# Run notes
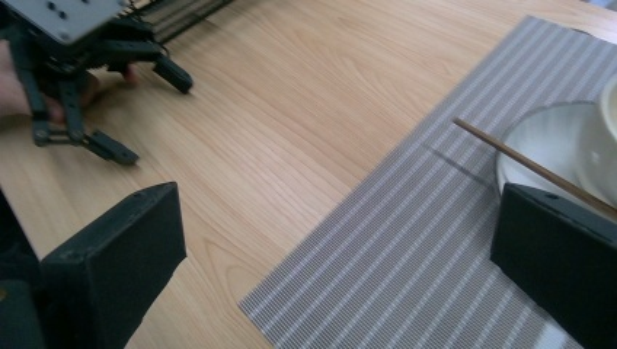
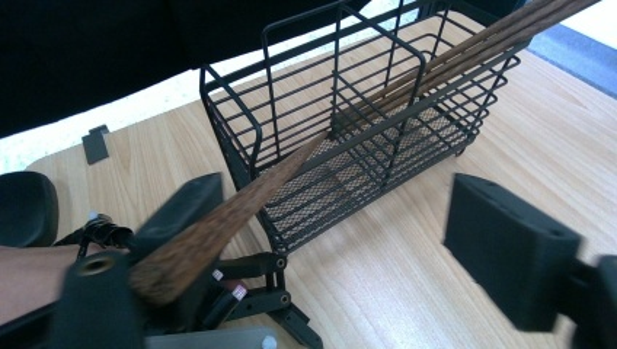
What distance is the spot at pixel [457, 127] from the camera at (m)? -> 0.290 m
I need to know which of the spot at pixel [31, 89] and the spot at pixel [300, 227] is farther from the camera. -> the spot at pixel [31, 89]
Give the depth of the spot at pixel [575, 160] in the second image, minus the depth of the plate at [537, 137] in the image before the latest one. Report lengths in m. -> 0.048 m
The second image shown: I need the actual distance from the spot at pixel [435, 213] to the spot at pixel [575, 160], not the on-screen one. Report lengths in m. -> 0.156 m
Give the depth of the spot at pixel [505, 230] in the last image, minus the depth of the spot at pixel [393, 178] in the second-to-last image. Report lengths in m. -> -0.188 m
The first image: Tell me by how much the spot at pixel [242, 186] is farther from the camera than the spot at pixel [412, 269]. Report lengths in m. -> 0.046 m
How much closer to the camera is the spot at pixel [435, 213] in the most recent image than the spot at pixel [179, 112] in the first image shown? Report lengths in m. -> 0.043 m
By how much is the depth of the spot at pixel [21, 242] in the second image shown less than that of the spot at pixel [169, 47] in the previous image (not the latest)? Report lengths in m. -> 0.125 m
